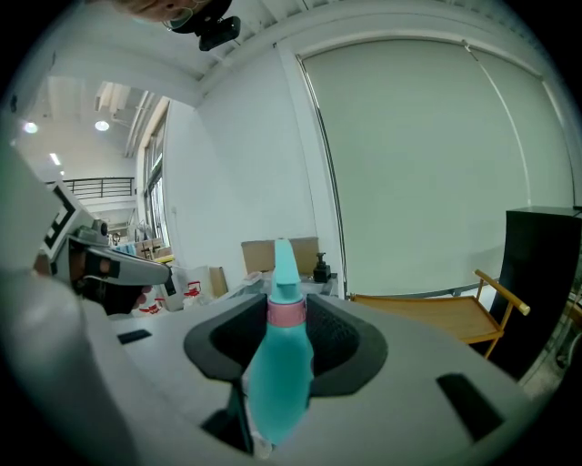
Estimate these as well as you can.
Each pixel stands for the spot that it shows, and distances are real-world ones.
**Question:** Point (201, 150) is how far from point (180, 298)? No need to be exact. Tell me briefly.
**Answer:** Just about 148 cm.

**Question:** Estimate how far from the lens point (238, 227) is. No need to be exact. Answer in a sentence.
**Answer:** Point (238, 227) sits about 102 cm away.

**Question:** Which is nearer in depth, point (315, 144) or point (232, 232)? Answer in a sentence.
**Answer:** Point (315, 144) is closer to the camera.

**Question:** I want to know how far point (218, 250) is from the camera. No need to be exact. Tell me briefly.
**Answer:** 117 cm.

